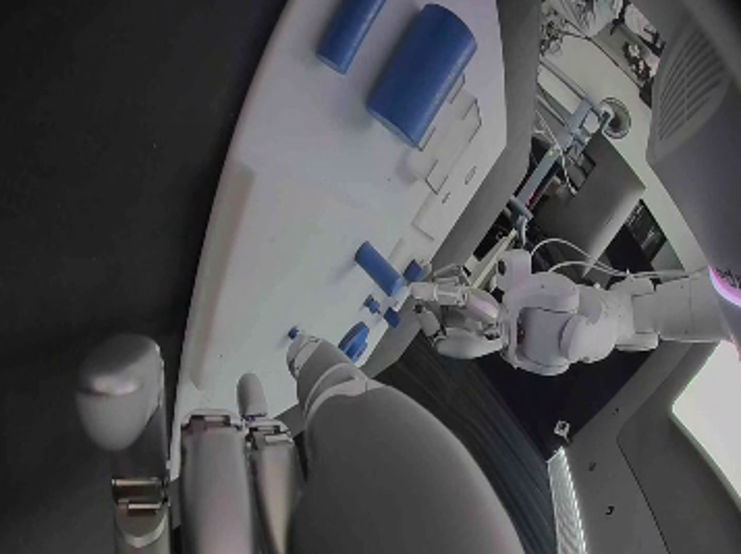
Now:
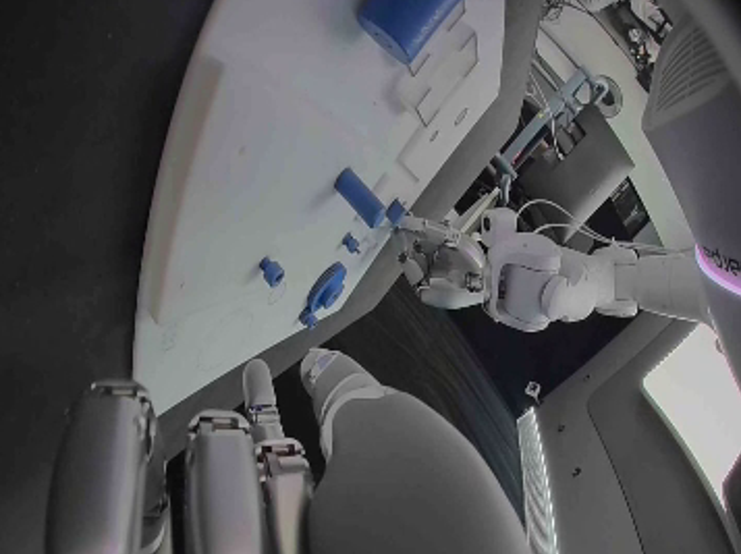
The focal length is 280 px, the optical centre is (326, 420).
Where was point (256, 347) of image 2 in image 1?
[285, 405]
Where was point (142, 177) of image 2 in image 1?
[185, 262]
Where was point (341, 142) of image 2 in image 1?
[358, 220]
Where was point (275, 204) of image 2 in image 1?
[301, 281]
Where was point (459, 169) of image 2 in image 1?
[474, 220]
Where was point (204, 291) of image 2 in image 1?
[239, 360]
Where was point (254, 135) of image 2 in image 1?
[281, 226]
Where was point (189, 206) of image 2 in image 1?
[228, 290]
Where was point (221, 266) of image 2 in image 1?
[254, 338]
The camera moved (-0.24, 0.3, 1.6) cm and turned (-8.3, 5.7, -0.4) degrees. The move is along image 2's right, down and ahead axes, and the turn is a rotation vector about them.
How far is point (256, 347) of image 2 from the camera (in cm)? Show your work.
Same point in image 1: (285, 405)
Lens distortion: too large to triangulate
Estimated depth ≈ 30.6 cm
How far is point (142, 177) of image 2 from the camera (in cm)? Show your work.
Same point in image 1: (185, 262)
Lens distortion: too large to triangulate
Estimated depth ≈ 8.4 cm
